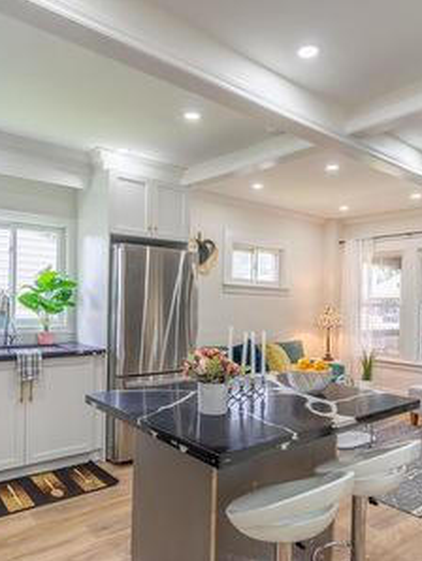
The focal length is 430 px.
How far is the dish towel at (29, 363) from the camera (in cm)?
334.2
